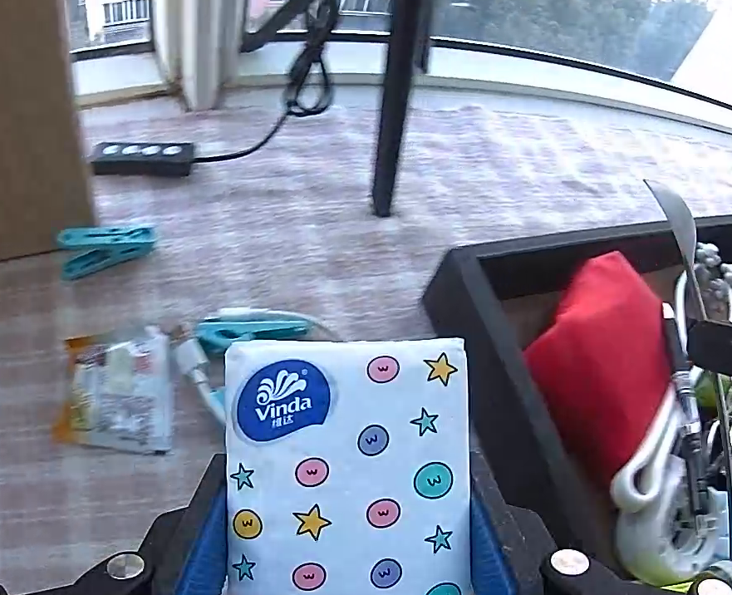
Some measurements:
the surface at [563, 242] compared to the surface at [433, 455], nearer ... the surface at [433, 455]
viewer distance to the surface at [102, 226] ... 27 cm
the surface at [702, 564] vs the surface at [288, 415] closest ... the surface at [288, 415]
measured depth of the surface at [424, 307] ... 28 cm
